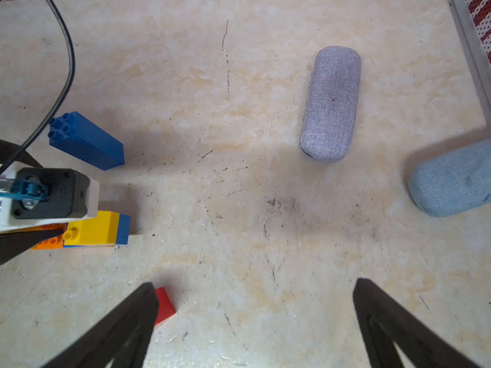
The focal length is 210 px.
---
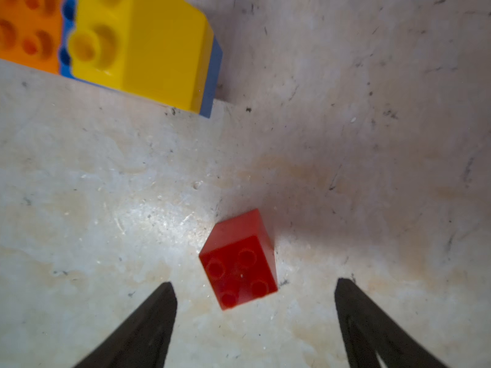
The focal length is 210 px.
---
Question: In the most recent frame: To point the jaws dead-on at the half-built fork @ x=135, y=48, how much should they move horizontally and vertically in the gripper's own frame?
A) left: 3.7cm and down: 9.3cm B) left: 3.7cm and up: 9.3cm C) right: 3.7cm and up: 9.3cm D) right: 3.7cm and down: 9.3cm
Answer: B

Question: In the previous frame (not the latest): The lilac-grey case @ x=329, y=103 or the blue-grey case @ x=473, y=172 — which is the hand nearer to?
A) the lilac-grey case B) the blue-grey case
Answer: A

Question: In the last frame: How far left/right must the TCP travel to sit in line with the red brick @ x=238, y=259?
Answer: Left: 0.8cm.

